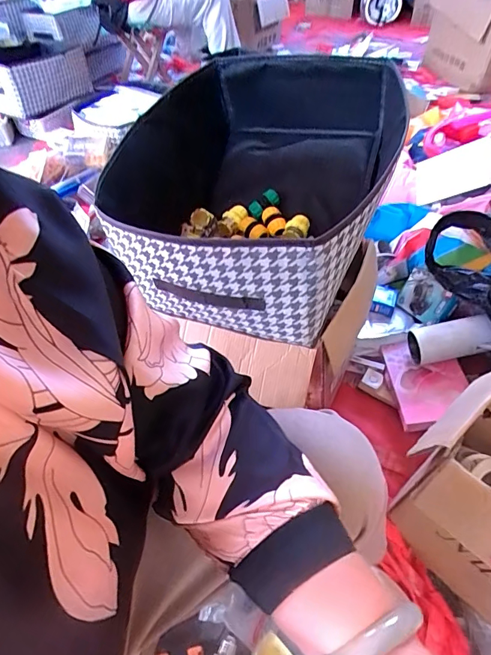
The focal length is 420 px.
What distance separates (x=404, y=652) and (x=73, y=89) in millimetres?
2428

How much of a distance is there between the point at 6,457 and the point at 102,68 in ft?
8.809

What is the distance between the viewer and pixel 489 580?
565 millimetres

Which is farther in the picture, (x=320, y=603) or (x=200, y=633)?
(x=200, y=633)

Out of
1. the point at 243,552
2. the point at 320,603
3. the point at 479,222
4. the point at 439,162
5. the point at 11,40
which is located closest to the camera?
the point at 320,603

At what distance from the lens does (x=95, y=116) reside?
1721mm

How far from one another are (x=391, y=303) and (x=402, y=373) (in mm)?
172

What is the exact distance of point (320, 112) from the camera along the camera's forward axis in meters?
0.693

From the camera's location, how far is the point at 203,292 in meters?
0.528

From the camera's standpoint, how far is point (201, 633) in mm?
652

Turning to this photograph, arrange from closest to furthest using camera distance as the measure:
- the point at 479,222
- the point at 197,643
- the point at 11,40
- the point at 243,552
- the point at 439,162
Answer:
1. the point at 243,552
2. the point at 197,643
3. the point at 479,222
4. the point at 439,162
5. the point at 11,40

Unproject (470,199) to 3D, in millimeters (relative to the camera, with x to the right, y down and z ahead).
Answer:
(548, -310, 1031)

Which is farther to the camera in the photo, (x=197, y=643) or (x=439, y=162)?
(x=439, y=162)

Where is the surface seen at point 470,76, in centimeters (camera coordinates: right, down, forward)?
(103.6, -115.2, 194.7)

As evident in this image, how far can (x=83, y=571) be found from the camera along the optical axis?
0.234m

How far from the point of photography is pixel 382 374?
3.052 ft

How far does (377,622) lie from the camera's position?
237mm

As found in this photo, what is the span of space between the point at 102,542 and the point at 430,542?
55.1 cm

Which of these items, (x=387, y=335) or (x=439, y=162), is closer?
(x=387, y=335)

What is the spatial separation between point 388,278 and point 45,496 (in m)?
0.981

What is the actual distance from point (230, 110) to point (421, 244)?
0.549 metres

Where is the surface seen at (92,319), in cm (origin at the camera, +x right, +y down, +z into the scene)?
(-7.3, -0.4, 20.1)

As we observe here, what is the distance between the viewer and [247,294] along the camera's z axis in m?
0.505
